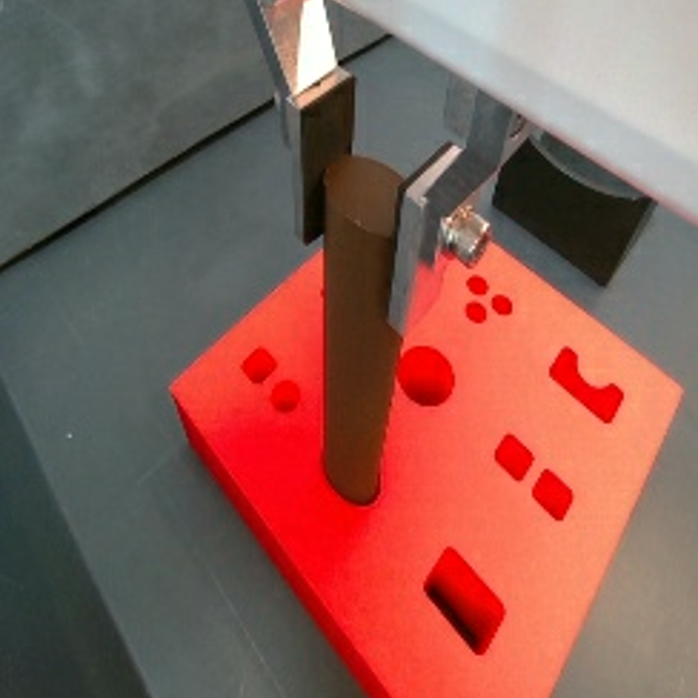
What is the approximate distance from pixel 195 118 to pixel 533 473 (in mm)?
403

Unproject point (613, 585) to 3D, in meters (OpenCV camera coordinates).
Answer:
(0.160, 0.107, 0.274)

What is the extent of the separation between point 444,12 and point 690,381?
0.374 m

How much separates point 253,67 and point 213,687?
44.8cm

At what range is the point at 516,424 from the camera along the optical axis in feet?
0.873

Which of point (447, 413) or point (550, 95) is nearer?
point (550, 95)

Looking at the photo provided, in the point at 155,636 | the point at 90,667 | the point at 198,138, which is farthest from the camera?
the point at 198,138

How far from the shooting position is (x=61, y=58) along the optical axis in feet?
1.270

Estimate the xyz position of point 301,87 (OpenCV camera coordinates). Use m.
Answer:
(-0.014, -0.057, 0.129)

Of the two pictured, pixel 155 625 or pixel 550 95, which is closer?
pixel 550 95

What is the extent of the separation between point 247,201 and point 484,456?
289 mm

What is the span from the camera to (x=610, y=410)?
0.287m

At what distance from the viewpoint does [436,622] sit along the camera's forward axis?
0.699ft

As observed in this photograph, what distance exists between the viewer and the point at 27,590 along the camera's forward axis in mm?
208

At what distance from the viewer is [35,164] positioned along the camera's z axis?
37.9 centimetres

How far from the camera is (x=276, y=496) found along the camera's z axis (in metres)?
0.239

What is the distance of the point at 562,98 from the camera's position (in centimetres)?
6.6

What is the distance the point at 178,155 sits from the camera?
0.459m

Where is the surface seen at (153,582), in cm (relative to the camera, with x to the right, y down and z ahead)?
(-11.7, 10.4, 26.1)

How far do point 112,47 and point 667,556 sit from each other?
1.764ft

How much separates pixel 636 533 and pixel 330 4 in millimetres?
504

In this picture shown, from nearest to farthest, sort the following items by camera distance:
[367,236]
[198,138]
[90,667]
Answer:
[367,236], [90,667], [198,138]

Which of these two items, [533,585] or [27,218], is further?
[27,218]
